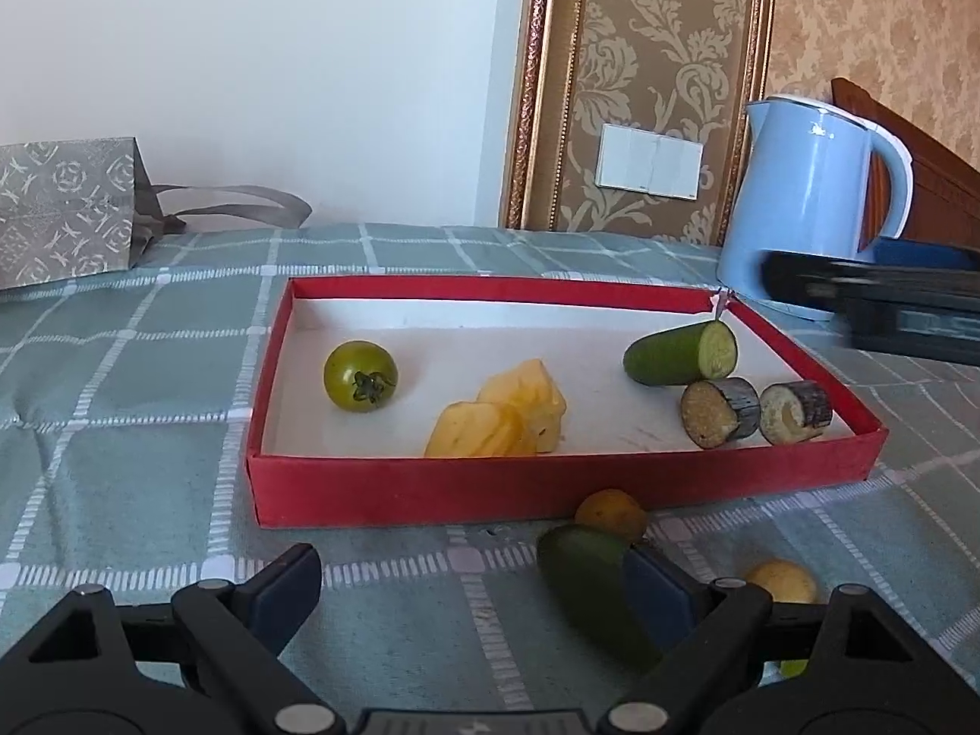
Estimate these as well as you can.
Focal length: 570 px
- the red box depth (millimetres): 188
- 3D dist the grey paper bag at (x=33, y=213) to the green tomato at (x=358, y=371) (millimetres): 368
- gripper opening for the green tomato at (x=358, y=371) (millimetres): 34
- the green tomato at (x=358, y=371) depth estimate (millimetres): 249
